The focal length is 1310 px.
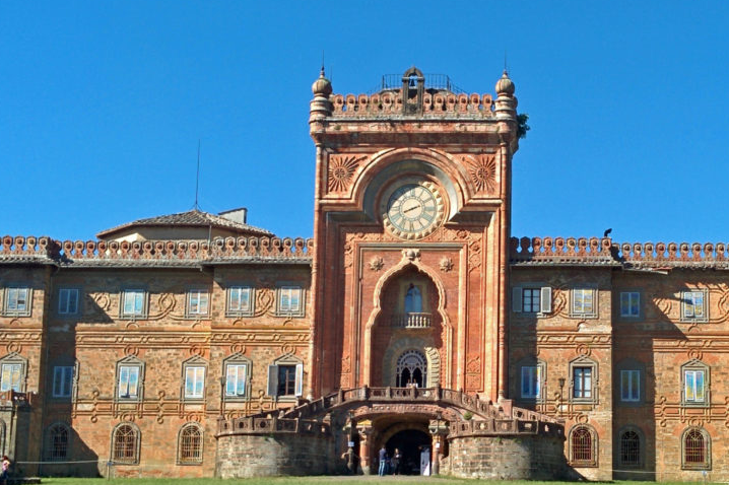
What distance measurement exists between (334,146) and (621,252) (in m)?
12.7

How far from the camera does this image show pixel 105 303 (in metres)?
55.7

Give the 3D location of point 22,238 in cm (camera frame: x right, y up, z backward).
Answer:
(-1443, 15, -5560)

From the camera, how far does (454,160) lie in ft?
175

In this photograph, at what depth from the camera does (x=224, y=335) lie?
54.5m

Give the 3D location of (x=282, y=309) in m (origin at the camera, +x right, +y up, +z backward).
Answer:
(-3.40, -2.81, -54.53)

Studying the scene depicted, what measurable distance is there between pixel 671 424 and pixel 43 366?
2602cm

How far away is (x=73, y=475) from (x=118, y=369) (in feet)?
15.5

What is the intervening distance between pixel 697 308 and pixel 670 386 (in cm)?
337

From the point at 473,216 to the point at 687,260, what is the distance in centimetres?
914

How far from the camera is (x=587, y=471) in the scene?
5160 centimetres

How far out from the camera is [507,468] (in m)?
42.6

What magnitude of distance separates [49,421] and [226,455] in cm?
1243

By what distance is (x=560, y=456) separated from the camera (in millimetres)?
45082

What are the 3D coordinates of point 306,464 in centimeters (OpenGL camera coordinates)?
(-203, -771, -4535)

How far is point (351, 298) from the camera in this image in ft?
173

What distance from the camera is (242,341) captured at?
54.4 metres

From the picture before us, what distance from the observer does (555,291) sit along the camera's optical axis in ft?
174
